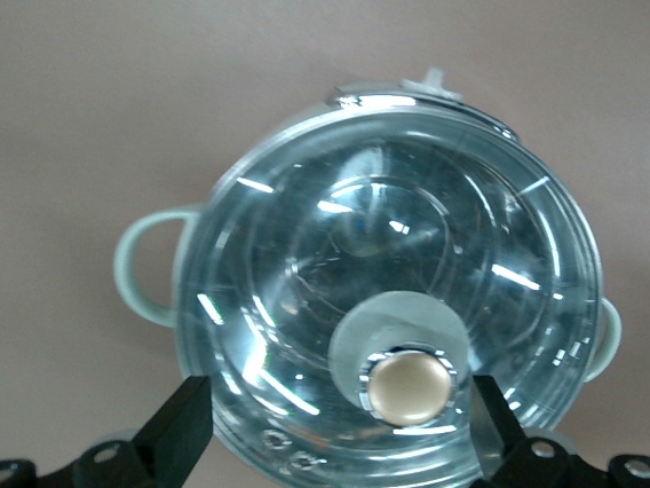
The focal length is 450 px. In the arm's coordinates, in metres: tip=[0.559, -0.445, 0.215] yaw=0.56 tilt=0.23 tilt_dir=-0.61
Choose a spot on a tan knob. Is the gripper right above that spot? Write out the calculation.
Tan knob: pixel (410, 385)
Spot straight below the gripper: (333, 216)
Gap right in the picture ≈ 0.030 m
Gap up in the picture ≈ -0.022 m
Picture right, in the arm's axes = (cos(yaw), sin(yaw)) = (cos(0.56), sin(0.56)) = (0.847, 0.531)
Picture up, in the arm's axes = (-sin(yaw), cos(yaw)) = (-0.531, 0.847)
Move = gap right × picture right + gap up × picture up = 0.030 × (0.847, 0.531) + (-0.022) × (-0.531, 0.847) = (0.037, -0.003) m
Target = tip + move = (0.559, -0.445) + (0.037, -0.003) = (0.596, -0.448) m
Length of the move = √(0.037² + (-0.003)²) = 0.037 m
Lined up (within 0.02 m)? 0.037 ≥ 0.02, so no
